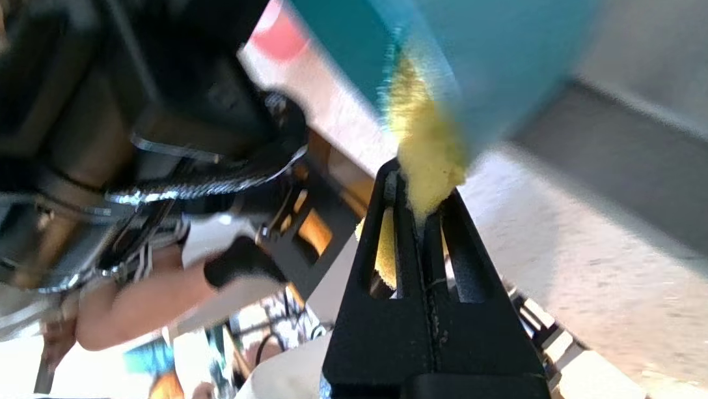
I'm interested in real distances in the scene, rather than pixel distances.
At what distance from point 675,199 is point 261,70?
1.532 ft

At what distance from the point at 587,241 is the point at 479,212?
87 mm

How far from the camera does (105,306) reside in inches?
44.22

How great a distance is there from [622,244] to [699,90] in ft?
0.725

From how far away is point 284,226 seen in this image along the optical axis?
58.7 centimetres

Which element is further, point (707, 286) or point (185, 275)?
point (185, 275)

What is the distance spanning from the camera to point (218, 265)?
41.16 inches

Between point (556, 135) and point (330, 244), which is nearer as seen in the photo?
point (556, 135)

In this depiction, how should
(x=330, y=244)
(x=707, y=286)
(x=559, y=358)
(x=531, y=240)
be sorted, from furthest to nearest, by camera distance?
(x=559, y=358)
(x=330, y=244)
(x=531, y=240)
(x=707, y=286)

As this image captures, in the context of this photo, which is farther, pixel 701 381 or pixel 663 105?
pixel 663 105

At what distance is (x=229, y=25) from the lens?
0.493ft

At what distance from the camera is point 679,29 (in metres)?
0.367

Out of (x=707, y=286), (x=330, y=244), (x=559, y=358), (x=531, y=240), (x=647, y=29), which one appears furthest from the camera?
(x=559, y=358)

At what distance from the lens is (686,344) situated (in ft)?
0.806

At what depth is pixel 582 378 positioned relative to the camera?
99.9cm

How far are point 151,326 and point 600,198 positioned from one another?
3.625ft

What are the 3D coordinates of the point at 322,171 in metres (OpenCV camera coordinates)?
(-0.041, -0.038, 0.546)

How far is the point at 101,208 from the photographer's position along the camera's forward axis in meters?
0.175

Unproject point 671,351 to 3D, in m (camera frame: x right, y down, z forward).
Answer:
(0.199, 0.096, 0.254)

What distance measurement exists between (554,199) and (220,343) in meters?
2.010

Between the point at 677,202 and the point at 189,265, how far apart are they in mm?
1065

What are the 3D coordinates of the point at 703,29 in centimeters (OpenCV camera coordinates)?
(31.2, -15.2, 35.3)

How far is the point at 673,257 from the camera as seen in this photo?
0.780ft
